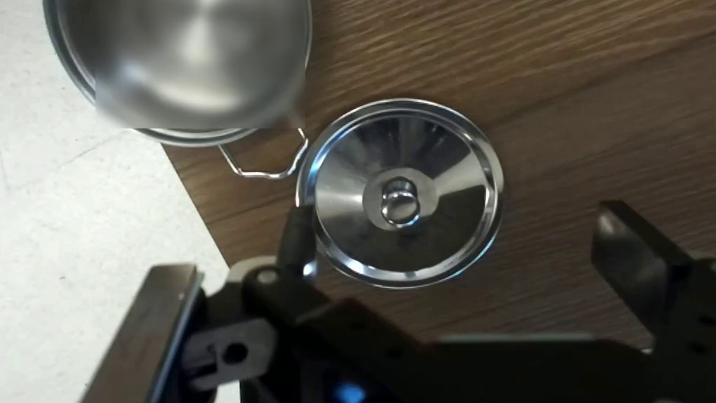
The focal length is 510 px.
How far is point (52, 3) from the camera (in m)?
0.192
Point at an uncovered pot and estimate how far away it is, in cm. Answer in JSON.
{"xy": [202, 38], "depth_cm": 22.1}
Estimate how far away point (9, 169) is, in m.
1.003
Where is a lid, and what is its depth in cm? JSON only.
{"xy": [406, 246], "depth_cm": 25.1}
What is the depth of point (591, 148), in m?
0.233
